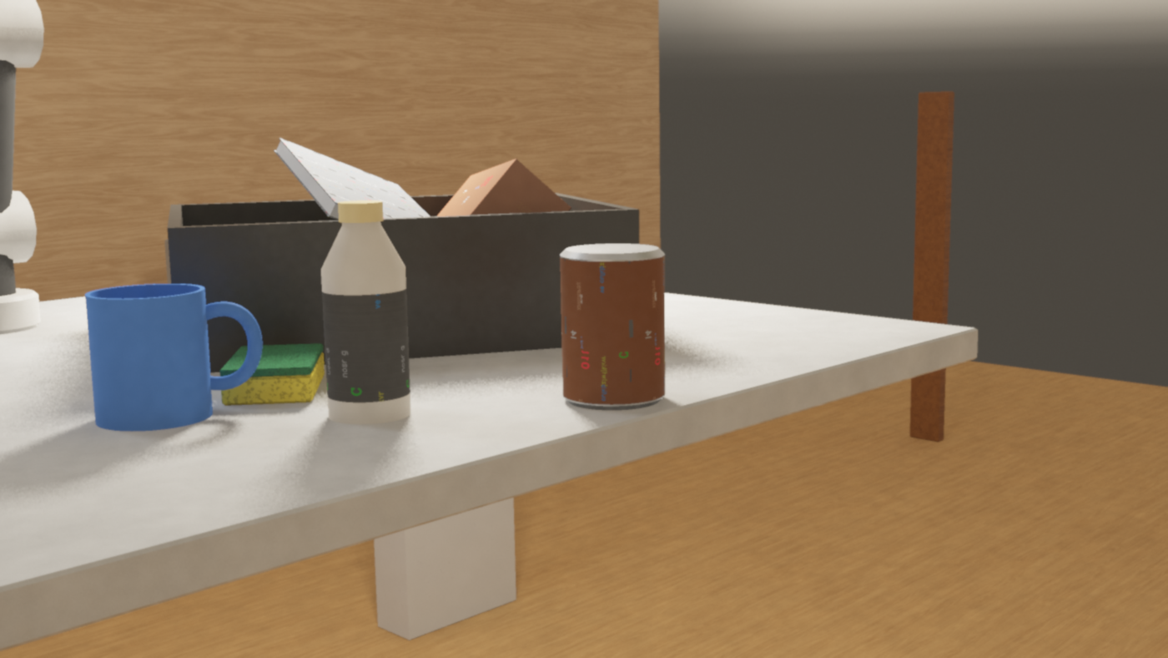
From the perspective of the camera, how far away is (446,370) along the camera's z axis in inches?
41.43

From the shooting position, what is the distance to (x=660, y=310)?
2.970 ft

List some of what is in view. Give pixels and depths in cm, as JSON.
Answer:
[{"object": "can", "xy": [613, 326], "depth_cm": 88.7}, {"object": "sponge", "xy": [277, 375], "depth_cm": 93.4}]

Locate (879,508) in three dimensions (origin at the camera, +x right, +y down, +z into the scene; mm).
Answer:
(828, 503, 3606)

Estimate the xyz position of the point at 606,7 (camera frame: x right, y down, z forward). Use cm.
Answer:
(10.6, -148.1, 593.5)

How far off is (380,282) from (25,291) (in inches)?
24.65

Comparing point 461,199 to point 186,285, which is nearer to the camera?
point 186,285

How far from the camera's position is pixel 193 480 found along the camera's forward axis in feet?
2.440

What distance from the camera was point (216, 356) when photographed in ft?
3.469

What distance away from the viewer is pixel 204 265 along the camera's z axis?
1.043 meters

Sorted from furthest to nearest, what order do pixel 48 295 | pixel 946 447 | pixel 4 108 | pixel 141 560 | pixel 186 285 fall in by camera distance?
pixel 946 447, pixel 48 295, pixel 4 108, pixel 186 285, pixel 141 560

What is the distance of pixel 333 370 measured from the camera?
874 mm

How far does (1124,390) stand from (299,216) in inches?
174.59

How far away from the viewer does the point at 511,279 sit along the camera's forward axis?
112.1cm

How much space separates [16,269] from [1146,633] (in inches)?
126.20

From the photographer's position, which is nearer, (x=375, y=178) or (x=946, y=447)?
(x=375, y=178)

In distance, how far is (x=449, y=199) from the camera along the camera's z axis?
1387 millimetres

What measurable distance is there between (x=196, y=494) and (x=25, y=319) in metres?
0.671
